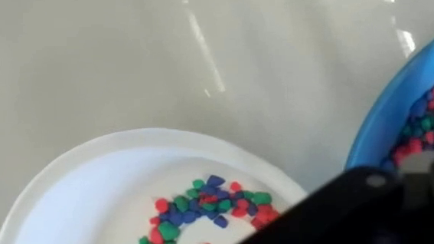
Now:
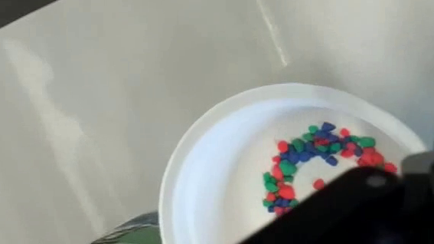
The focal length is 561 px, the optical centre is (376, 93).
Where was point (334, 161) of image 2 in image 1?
[224, 222]
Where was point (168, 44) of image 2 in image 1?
[26, 84]
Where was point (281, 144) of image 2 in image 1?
[160, 202]
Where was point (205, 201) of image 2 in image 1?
out of view
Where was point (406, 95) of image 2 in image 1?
[306, 141]
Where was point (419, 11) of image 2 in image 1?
[318, 43]
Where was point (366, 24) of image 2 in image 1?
[258, 58]
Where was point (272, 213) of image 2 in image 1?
out of view
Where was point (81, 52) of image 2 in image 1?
out of view
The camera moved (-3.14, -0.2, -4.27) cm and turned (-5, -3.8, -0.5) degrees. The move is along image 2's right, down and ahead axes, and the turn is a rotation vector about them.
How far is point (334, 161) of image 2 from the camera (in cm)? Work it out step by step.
In image 1: (224, 222)
Lens distortion: small
Corrected for the turn = (224, 222) rotated by (5, 3.8, 0.5) degrees = (264, 169)
Disparity in x = 264 - 334 = -70 px
Pixels from centre = 264 - 376 = -112 px
Depth = (focal length * move right - pixels from centre * move ahead) / disparity = (561 * (-3.14) - (-112) * (-4.27)) / (-70) = (-1761.54 - 478.24) / (-70) = -2239.78 / (-70) = 32.0 cm
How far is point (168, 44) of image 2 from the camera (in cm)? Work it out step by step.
In image 1: (26, 84)
Lens distortion: small
Corrected for the turn = (26, 84) rotated by (5, 3.8, 0.5) degrees = (74, 33)
Disparity in x = 74 - 168 = -94 px
Pixels from centre = 74 - 376 = -302 px
Depth = (focal length * move right - pixels from centre * move ahead) / disparity = (561 * (-3.14) - (-302) * (-4.27)) / (-94) = (-1761.54 - 1289.54) / (-94) = -3051.08 / (-94) = 32.5 cm
